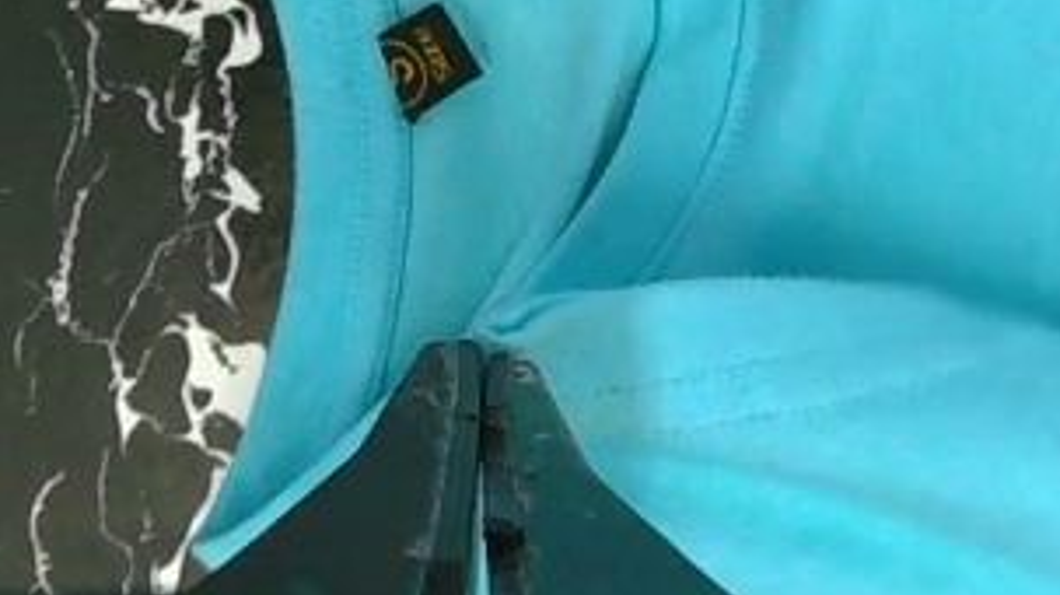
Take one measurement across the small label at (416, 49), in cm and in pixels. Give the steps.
True span: about 1.6 cm
Opposite edges: (400, 21), (445, 96)
Apparent span = sqrt((445 - 400)^2 + (96 - 21)^2) = 87 px
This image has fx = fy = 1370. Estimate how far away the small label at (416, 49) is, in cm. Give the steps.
Distance = focal length * true span / apparent span = 1370 * 1.6 / 87 = 25.2 cm
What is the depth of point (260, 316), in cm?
26.5
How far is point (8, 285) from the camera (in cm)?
27.0
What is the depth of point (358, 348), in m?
0.256
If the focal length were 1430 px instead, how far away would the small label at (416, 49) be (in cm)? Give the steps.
Distance = focal length * true span / apparent span = 1430 * 1.6 / 87 = 26.3 cm
